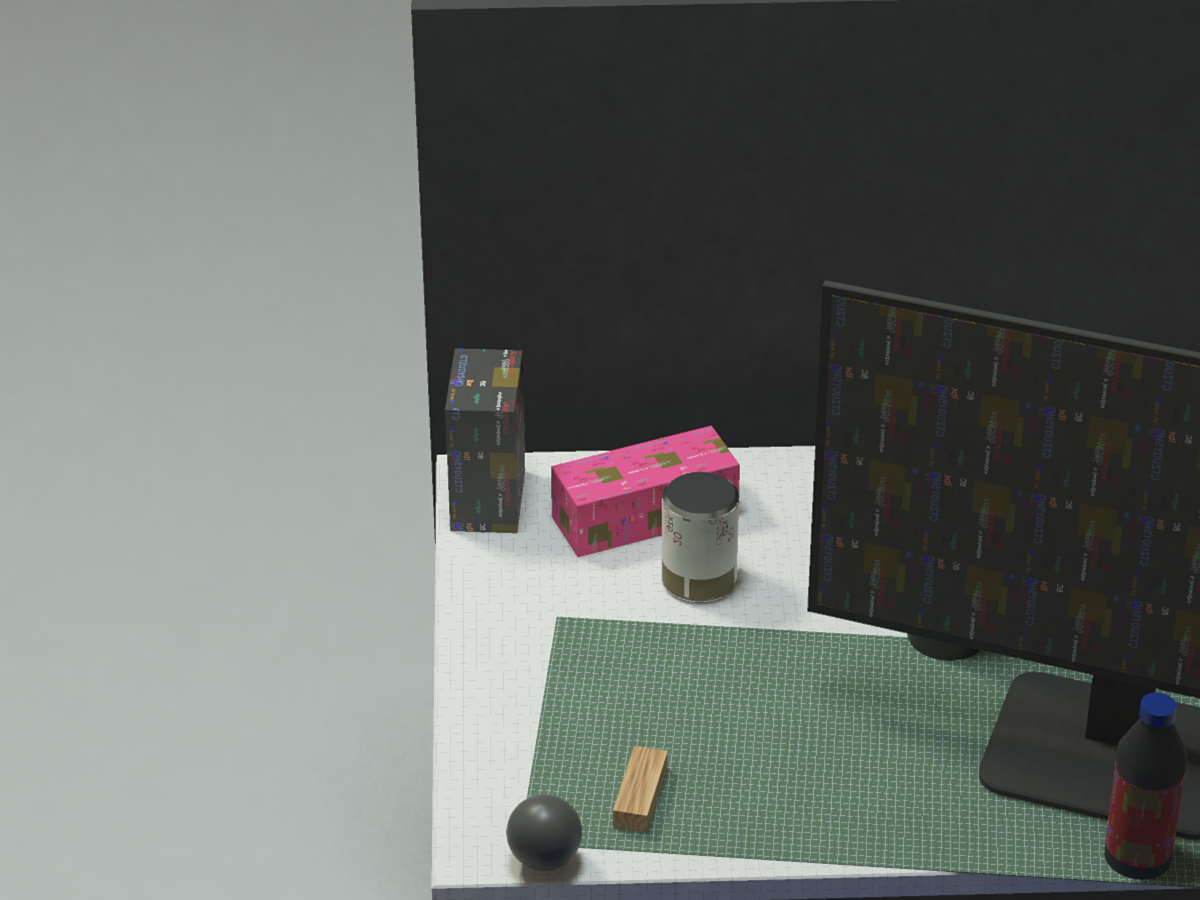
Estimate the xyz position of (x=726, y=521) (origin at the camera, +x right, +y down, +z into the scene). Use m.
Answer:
(0.121, 0.068, 3.003)

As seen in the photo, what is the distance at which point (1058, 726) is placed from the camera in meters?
2.896

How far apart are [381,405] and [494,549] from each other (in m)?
1.734

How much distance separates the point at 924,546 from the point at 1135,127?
60.5cm

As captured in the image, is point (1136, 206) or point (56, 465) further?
point (56, 465)

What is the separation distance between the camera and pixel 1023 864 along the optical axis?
9.080ft

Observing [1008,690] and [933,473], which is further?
[1008,690]

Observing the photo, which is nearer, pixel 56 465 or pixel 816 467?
pixel 816 467

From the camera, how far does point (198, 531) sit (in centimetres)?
458.8

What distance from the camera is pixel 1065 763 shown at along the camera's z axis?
9.372ft

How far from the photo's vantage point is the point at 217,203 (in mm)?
5295

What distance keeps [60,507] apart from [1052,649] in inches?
85.65

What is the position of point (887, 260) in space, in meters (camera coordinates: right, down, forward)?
(0.298, -0.196, 3.258)

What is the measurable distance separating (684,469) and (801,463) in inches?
6.67

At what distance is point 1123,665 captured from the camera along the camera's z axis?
2.805 metres

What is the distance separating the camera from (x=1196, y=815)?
9.192ft

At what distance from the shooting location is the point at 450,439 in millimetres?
3077

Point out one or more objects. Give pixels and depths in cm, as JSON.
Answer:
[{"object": "can", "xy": [700, 536], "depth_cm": 300.3}, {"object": "box", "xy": [485, 440], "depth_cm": 307.6}]
